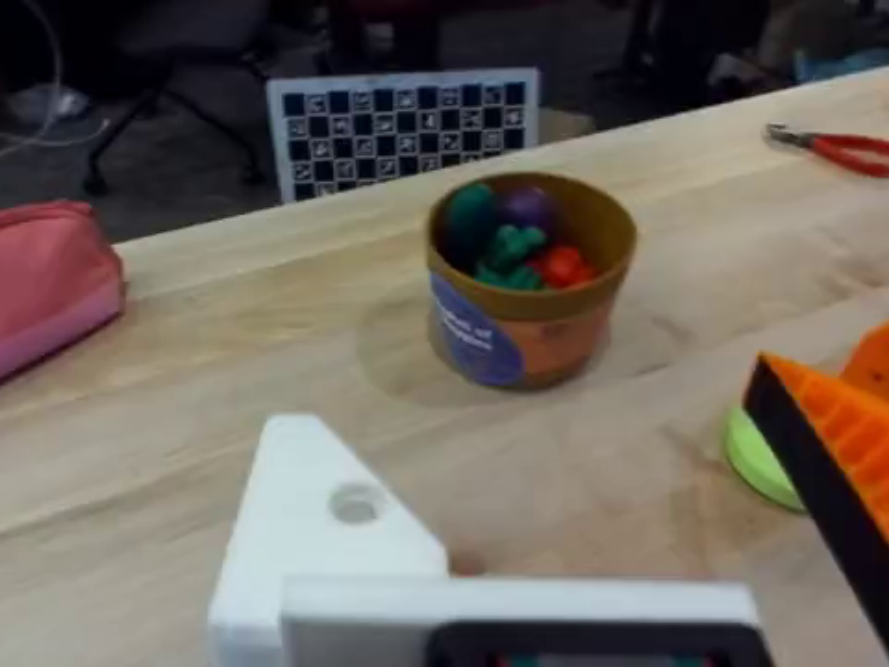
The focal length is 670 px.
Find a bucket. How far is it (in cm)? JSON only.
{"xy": [515, 336], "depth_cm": 42.8}
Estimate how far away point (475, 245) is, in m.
0.465
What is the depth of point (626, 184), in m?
0.666
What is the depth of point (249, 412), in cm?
46.6
